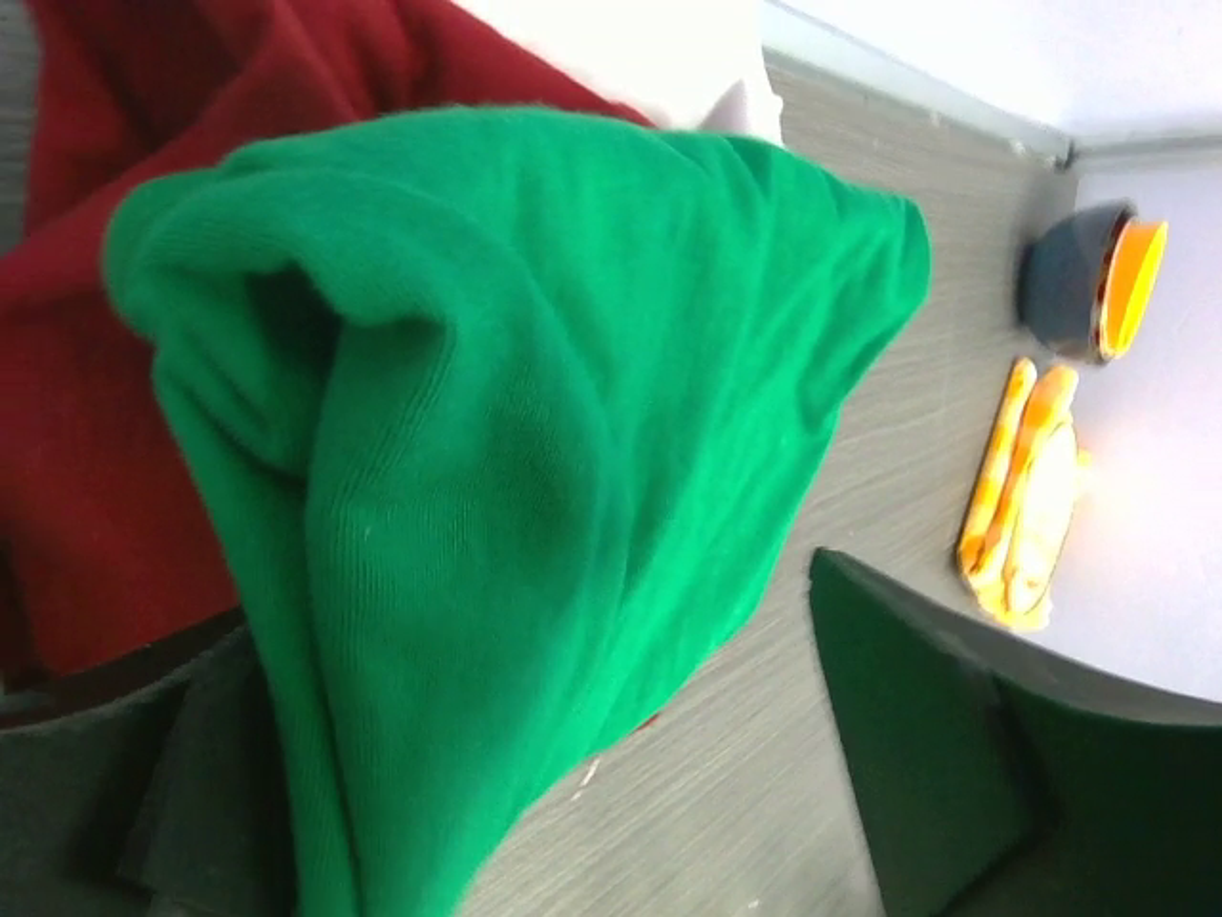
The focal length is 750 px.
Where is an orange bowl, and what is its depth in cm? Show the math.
Pixel: (1142, 239)
Edges: (1107, 358), (1147, 223)
Apparent size = √((1147 - 1107)² + (358 - 223)²) = 141 px
Real size ≈ 11.2 cm
Distance from the camera = focal length · real size / apparent size = 750 · 11.2 / 141 = 59.6 cm
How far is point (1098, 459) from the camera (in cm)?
81.2
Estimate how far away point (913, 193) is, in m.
0.485
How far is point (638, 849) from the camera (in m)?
0.396
